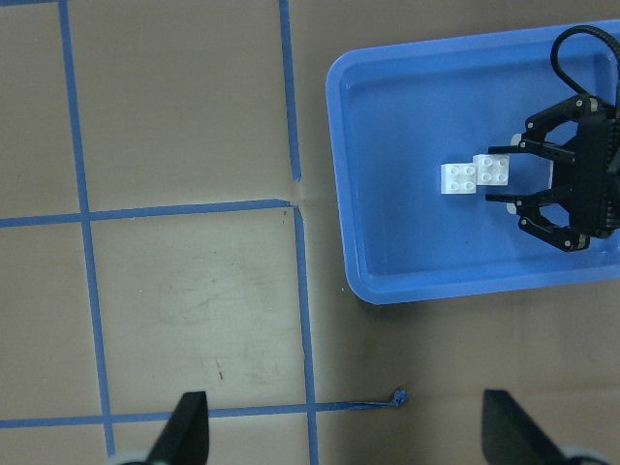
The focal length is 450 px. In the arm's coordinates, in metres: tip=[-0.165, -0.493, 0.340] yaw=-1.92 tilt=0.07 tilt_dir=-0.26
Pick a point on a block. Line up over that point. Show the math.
Block: at (457, 174)
Spot straight below the gripper: (328, 270)
Gap right in the picture ≈ 0.138 m
Gap up in the picture ≈ 0.102 m
Picture right, in the arm's axes = (cos(yaw), sin(yaw)) = (cos(-1.92), sin(-1.92)) = (-0.342, -0.940)
Picture up, in the arm's axes = (-sin(yaw), cos(yaw)) = (0.940, -0.342)
Move = gap right × picture right + gap up × picture up = 0.138 × (-0.342, -0.940) + 0.102 × (0.940, -0.342) = (0.049, -0.165) m
New position = tip + move = (-0.165, -0.493) + (0.049, -0.165) = (-0.116, -0.658) m
Length of the move = √(0.049² + (-0.165)²) = 0.172 m
Already lined up (within 0.02 m)? 0.172 ≥ 0.02, so no
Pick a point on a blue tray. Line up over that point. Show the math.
Blue tray: at (414, 107)
Spot straight below the gripper: (328, 270)
Gap right in the picture ≈ 0.097 m
Gap up in the picture ≈ 0.179 m
Picture right, in the arm's axes = (cos(yaw), sin(yaw)) = (cos(-1.92), sin(-1.92)) = (-0.342, -0.940)
Picture up, in the arm's axes = (-sin(yaw), cos(yaw)) = (0.940, -0.342)
Move = gap right × picture right + gap up × picture up = 0.097 × (-0.342, -0.940) + 0.179 × (0.940, -0.342) = (0.135, -0.152) m
New position = tip + move = (-0.165, -0.493) + (0.135, -0.152) = (-0.030, -0.645) m
Length of the move = √(0.135² + (-0.152)²) = 0.203 m
Already lined up (within 0.02 m)? 0.203 ≥ 0.02, so no
